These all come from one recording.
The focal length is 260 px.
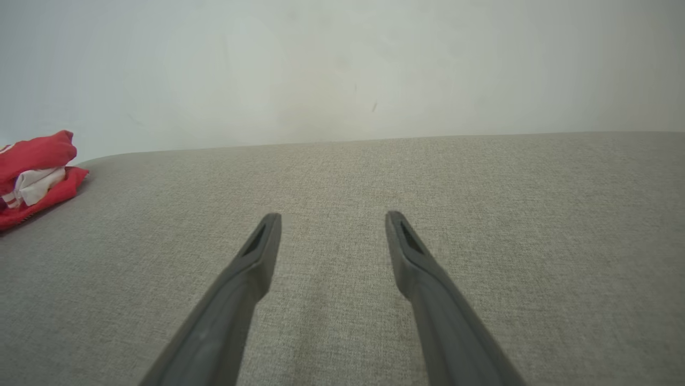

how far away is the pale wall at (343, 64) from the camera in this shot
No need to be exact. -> Roughly 17 inches from the viewpoint.
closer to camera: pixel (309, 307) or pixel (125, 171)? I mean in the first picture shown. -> Pretty sure it's pixel (309, 307).
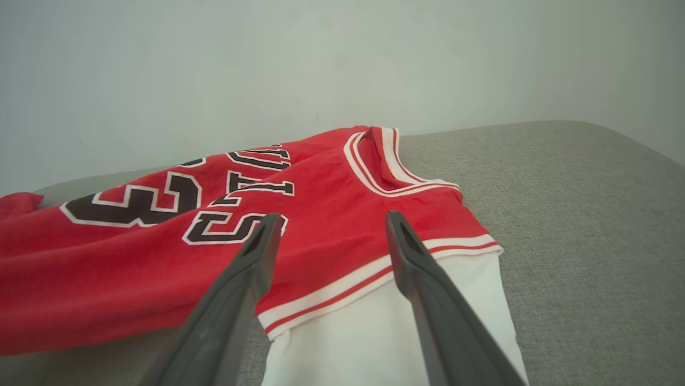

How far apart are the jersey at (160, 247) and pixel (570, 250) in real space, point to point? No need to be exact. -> Best guess: 11 inches.
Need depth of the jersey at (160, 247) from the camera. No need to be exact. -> Roughly 7 inches from the viewpoint.
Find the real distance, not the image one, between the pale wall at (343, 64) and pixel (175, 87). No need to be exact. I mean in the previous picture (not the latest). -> Best guess: 14 inches.
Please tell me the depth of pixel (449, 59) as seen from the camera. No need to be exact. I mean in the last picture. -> The camera is 18 inches from pixel (449, 59).
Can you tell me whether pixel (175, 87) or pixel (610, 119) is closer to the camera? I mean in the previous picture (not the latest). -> Pixel (610, 119) is in front.
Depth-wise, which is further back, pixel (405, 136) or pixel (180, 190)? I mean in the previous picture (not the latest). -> Probably pixel (405, 136).
